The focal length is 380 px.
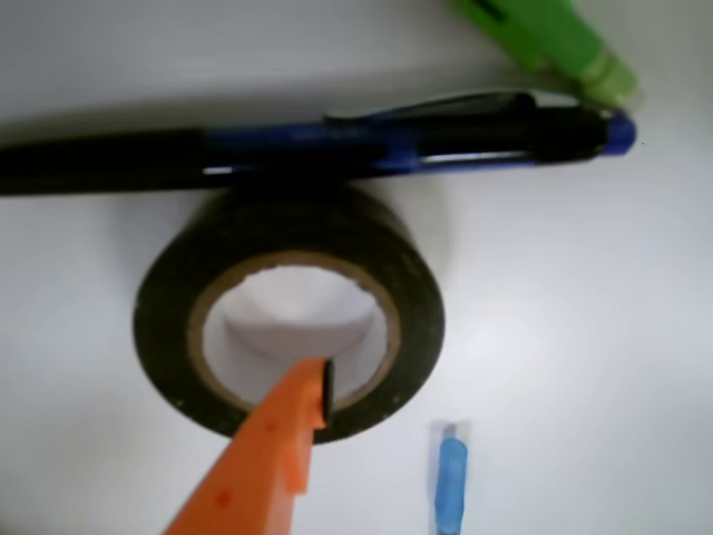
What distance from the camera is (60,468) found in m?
0.109

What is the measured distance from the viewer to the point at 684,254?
0.097 meters

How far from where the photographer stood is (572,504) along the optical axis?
0.151m

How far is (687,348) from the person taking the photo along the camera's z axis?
0.375ft

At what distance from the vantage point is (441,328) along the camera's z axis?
0.265 feet

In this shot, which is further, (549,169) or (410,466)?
(410,466)

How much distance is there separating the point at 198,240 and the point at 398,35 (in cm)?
5.0

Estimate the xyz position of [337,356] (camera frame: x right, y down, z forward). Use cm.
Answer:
(-0.8, 2.2, 10.0)

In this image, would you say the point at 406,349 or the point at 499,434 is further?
the point at 499,434

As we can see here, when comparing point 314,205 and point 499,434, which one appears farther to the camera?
point 499,434

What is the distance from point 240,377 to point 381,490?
0.250 feet

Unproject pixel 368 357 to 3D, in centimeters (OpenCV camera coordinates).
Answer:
(0.0, 2.0, 9.0)

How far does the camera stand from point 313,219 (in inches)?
2.61

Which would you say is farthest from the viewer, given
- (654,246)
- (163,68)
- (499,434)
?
(499,434)

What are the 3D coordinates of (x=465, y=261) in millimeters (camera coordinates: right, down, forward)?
(23, -3, 91)

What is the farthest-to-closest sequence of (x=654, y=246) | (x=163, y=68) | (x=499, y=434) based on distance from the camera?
1. (x=499, y=434)
2. (x=654, y=246)
3. (x=163, y=68)

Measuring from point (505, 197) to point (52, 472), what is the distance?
146 millimetres

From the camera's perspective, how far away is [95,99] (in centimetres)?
6.6

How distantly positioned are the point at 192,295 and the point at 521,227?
0.238 feet

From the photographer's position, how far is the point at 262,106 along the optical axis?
7.0cm

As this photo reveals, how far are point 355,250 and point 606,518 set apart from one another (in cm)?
17.5

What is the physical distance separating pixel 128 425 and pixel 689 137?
0.505 ft

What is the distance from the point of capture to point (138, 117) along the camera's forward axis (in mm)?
68
